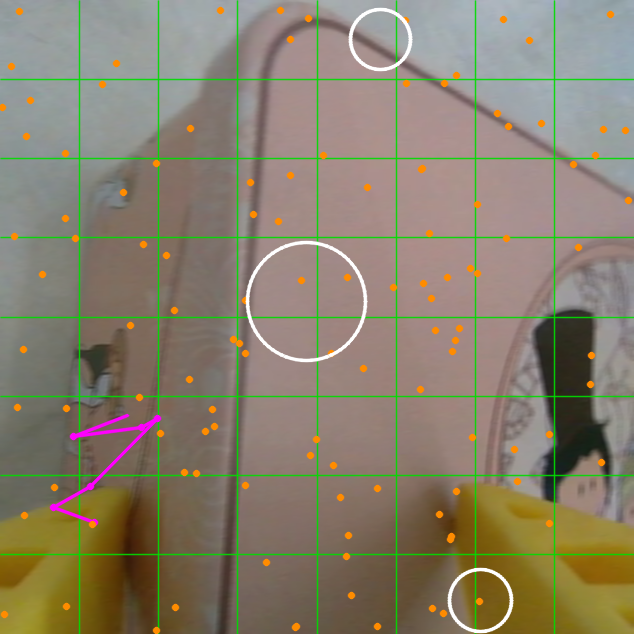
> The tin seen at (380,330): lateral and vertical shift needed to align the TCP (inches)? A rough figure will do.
Right 1 inch; up 1 inch.
